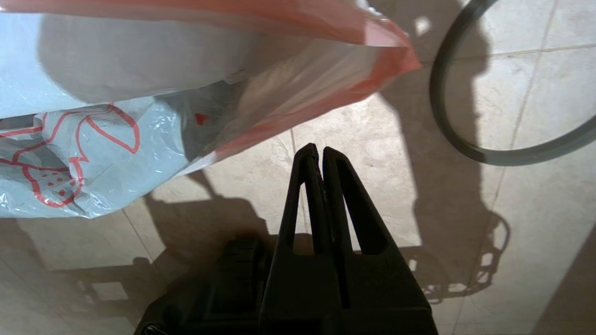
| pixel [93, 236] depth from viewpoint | 58 centimetres |
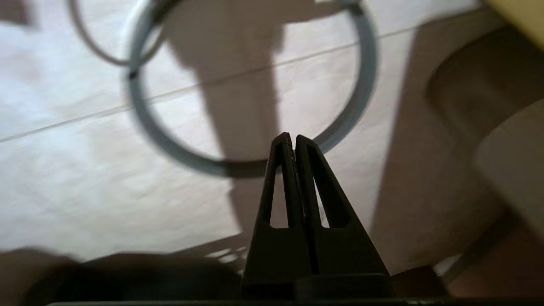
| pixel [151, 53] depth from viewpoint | 25 centimetres |
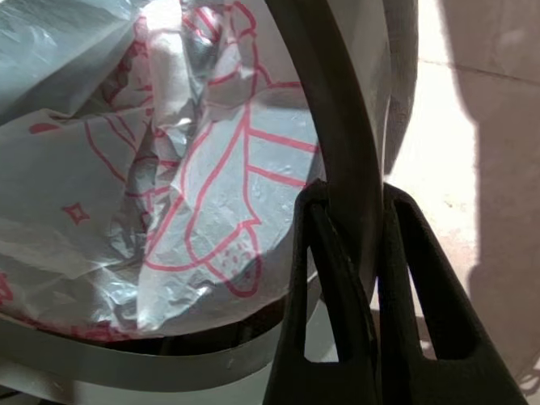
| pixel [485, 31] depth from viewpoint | 39 centimetres |
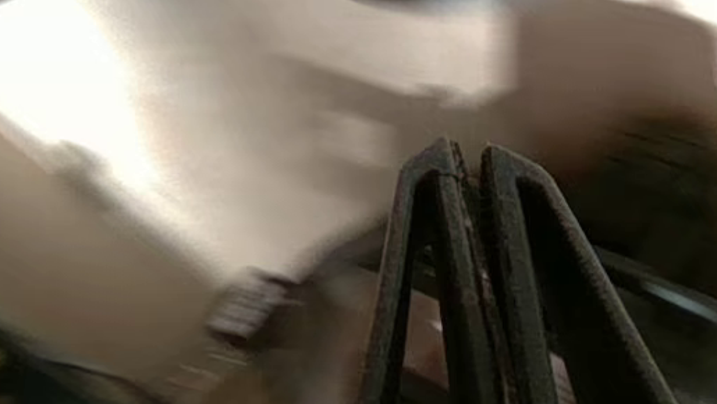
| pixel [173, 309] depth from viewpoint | 132 centimetres |
